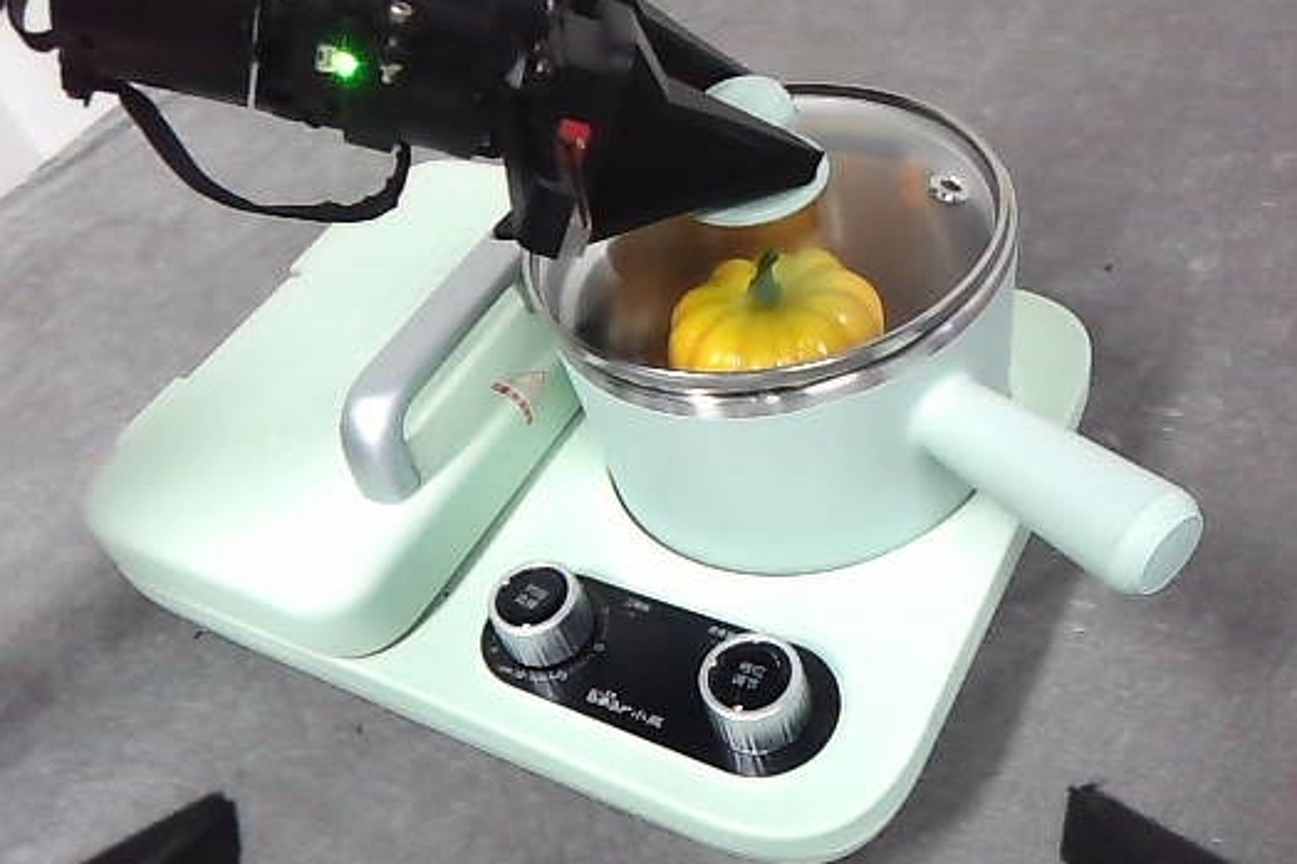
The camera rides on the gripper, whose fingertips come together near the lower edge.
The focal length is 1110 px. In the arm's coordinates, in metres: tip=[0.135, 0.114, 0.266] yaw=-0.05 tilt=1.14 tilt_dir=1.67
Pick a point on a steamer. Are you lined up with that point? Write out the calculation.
Steamer: at (778, 479)
Going straight down, the gripper lands: below the image
Error right in the image ~ -0.001 m
Error up in the image ~ 0.193 m
Image right, in the arm's axes = (cos(yaw), sin(yaw)) = (cos(-0.05), sin(-0.05)) = (0.999, -0.050)
Image up, in the arm's axes = (-sin(yaw), cos(yaw)) = (0.050, 0.999)
Move = error right * image right + error up * image up = -0.001 * (0.999, -0.050) + 0.193 * (0.050, 0.999) = (0.009, 0.193) m
Target = tip + move = (0.135, 0.114) + (0.009, 0.193) = (0.144, 0.307) m
Length of the move = sqrt(0.009**2 + 0.193**2) = 0.193 m
Lined up (within 0.02 m)? 0.193 >= 0.02, so no
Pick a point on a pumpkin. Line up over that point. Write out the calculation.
Pumpkin: at (778, 313)
Going straight down, the gripper lands: below the image
Error right in the image ~ 0.006 m
Error up in the image ~ 0.274 m
Image right, in the arm's axes = (cos(yaw), sin(yaw)) = (cos(-0.05), sin(-0.05)) = (0.999, -0.050)
Image up, in the arm's axes = (-sin(yaw), cos(yaw)) = (0.050, 0.999)
Move = error right * image right + error up * image up = 0.006 * (0.999, -0.050) + 0.274 * (0.050, 0.999) = (0.020, 0.273) m
Target = tip + move = (0.135, 0.114) + (0.020, 0.273) = (0.155, 0.387) m
Length of the move = sqrt(0.020**2 + 0.273**2) = 0.274 m
Lined up before the move (within 0.02 m)? 0.274 >= 0.02, so no
